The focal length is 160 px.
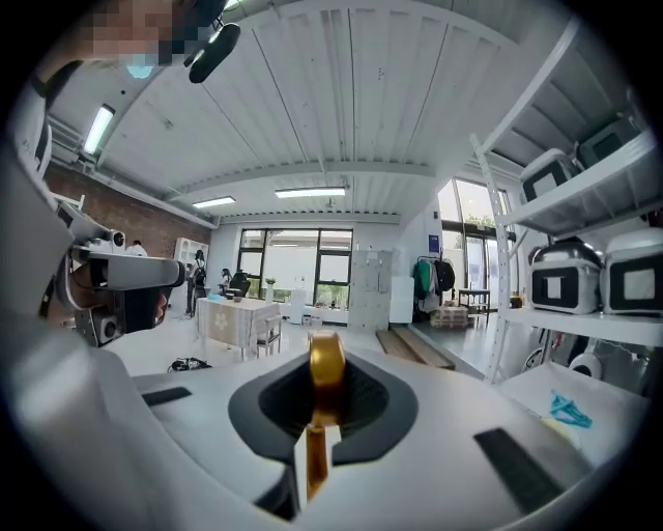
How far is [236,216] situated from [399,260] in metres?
4.384

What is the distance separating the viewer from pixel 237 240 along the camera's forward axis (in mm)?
4046

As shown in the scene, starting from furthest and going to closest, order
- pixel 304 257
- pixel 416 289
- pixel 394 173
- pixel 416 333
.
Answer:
1. pixel 304 257
2. pixel 416 289
3. pixel 416 333
4. pixel 394 173

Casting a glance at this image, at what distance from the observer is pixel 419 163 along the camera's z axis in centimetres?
181.2

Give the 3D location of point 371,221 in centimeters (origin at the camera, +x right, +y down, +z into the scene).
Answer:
(92.0, -102.4, 350.2)

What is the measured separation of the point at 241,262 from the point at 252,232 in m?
0.924

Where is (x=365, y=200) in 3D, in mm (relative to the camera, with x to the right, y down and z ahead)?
(683, -1324, 3027)

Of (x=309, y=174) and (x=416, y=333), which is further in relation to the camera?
(x=416, y=333)

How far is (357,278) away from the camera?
3.162m

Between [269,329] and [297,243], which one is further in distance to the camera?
[297,243]

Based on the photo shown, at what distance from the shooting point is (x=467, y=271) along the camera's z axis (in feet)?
10.211

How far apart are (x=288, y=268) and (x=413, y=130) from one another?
3.723 meters

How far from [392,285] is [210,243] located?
4952mm

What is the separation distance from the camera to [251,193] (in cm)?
285.8

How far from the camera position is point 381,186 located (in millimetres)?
2485

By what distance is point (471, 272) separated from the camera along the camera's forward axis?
3.090m

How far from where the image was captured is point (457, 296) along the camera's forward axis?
2.968 metres
